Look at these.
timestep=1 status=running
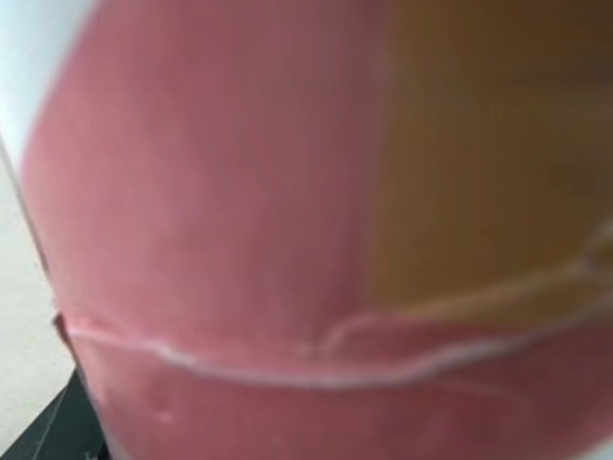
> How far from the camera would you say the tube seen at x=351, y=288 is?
5.4 cm
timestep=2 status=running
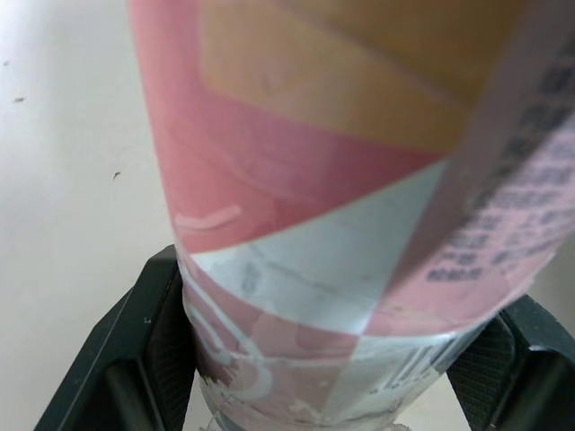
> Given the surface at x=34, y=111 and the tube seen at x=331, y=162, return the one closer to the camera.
The tube seen at x=331, y=162
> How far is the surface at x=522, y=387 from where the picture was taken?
6.1 cm
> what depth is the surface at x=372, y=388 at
6.0 cm
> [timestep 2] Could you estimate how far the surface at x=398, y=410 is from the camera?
7.0 cm
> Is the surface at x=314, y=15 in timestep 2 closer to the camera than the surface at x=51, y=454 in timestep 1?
Yes
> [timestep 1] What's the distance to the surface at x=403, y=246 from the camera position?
5.3 cm
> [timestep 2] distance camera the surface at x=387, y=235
5.1 cm
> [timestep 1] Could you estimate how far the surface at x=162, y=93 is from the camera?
5.3 cm
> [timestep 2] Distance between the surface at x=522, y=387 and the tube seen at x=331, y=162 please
5.3 cm
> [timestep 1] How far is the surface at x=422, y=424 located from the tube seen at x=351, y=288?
1.4 cm
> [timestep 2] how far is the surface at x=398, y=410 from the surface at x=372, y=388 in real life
1.6 cm
